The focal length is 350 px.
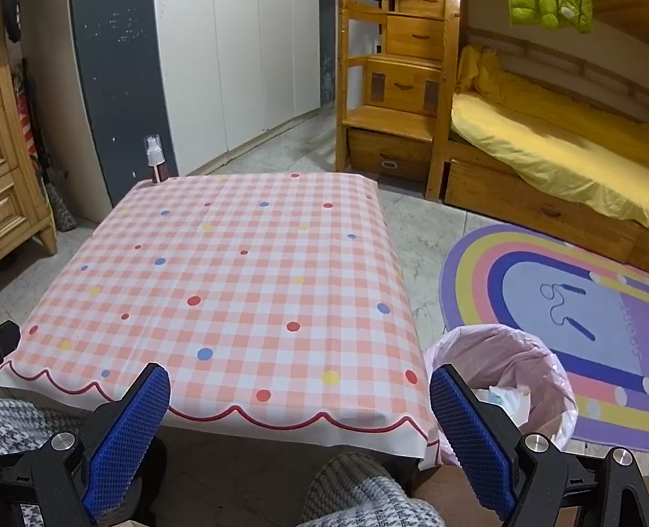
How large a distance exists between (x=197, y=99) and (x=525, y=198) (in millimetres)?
1482

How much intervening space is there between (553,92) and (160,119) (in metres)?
2.46

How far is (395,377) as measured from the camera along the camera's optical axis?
294 millimetres

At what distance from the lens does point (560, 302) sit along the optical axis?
0.97 metres

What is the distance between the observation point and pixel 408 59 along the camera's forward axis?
1588mm

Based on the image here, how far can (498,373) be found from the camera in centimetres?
55.3

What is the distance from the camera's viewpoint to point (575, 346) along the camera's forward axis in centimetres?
81.8

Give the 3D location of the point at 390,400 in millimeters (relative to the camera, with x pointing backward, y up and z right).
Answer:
(-272, -113, 56)

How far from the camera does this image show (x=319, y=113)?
8.379 ft

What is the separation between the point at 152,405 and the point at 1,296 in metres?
1.43

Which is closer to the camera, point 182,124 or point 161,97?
point 161,97

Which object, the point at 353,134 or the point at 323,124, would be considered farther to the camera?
the point at 323,124

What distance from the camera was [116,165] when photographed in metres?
1.12

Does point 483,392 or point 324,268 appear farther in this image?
point 483,392

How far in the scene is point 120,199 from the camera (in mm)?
1190

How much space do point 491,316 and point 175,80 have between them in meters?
1.48

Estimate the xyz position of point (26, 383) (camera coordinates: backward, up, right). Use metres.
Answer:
(-0.257, -0.128, -0.317)

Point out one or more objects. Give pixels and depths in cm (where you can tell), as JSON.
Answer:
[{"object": "pink liner", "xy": [510, 372], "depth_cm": 53.5}, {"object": "rainbow rug", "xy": [607, 332]}]
